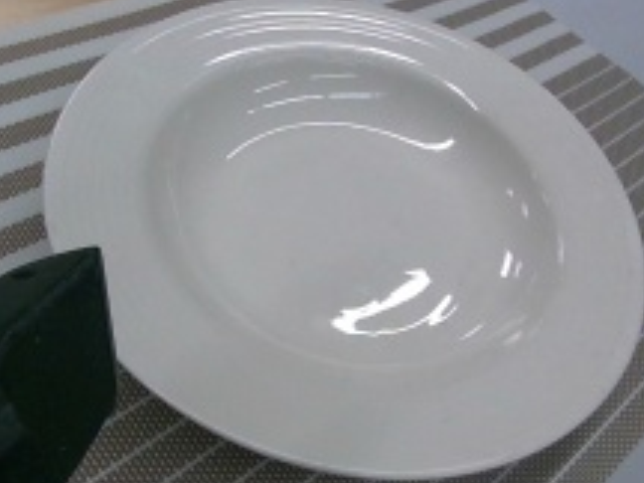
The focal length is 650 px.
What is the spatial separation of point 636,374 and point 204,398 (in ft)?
0.56

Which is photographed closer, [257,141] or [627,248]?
[627,248]

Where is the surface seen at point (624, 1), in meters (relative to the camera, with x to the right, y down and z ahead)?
(0.203, -0.161, 0.424)

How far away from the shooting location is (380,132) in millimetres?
286

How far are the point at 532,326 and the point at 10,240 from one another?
183mm

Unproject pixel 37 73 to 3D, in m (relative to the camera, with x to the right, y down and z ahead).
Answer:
(-0.119, -0.071, 0.282)

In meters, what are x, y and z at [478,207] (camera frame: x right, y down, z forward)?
(0.066, -0.014, 0.268)

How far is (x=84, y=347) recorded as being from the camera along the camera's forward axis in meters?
0.08

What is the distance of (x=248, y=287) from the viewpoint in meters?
0.23

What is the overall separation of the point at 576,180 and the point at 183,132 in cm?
15.6

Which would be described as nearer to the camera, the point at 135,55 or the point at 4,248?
the point at 4,248

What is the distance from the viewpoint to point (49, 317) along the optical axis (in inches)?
2.91

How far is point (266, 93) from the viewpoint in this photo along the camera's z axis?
0.27m

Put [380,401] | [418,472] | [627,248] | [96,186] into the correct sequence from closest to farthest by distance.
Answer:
[418,472], [380,401], [96,186], [627,248]

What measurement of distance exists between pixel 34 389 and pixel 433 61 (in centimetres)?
25.1

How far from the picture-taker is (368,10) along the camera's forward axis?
0.962ft

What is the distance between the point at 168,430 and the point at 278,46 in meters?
0.16

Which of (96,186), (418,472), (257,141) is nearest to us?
(418,472)

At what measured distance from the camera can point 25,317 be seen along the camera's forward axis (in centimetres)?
7.1

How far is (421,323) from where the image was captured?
0.23 m

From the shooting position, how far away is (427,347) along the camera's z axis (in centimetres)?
22.3

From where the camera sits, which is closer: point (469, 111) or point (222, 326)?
point (222, 326)

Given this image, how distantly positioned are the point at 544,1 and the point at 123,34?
0.26 metres
